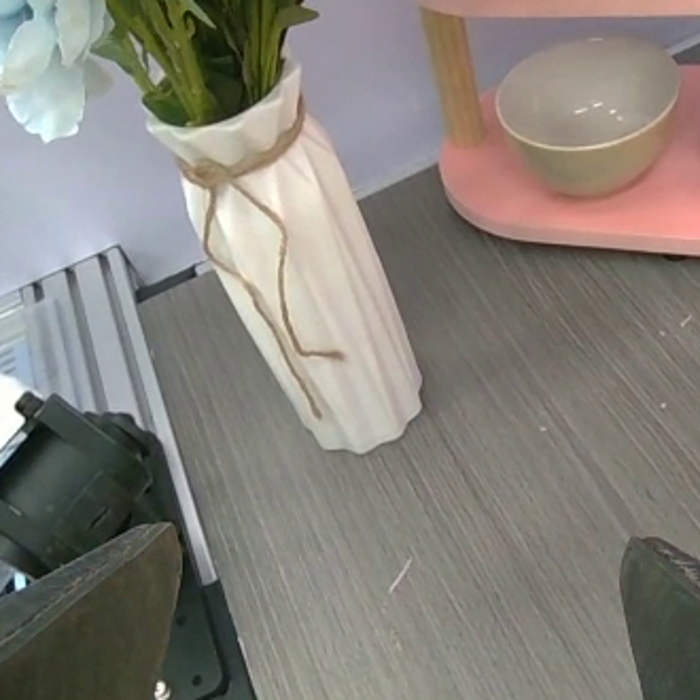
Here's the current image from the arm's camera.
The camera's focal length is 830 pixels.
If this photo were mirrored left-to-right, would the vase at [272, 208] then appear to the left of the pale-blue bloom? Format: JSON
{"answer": "yes"}

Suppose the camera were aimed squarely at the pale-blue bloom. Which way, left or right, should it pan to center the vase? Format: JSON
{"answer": "right"}

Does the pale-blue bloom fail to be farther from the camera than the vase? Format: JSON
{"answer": "yes"}

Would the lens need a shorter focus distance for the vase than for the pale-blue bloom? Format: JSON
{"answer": "no"}

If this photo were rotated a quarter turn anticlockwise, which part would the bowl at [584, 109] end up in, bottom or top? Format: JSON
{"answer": "top"}

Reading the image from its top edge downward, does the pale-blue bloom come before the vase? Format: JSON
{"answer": "yes"}

